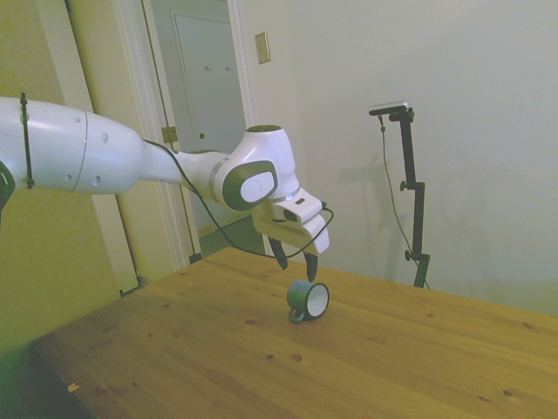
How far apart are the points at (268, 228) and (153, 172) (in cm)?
27.9
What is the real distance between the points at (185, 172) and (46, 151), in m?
0.263
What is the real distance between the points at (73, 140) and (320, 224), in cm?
42.4
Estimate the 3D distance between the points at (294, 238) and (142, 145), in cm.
34.8
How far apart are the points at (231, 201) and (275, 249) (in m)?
0.249
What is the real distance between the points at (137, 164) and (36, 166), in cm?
11.6
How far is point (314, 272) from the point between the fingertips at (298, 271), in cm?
5.4
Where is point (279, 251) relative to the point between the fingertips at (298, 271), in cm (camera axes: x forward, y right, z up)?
0.0, -4.4, 4.6
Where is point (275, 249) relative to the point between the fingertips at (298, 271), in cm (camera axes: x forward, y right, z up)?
0.3, -5.2, 5.2
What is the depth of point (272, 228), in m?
0.754
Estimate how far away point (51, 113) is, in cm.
40.8
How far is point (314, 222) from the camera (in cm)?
65.8
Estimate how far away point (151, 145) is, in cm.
58.0
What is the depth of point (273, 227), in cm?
75.0
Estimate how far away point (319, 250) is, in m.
0.669
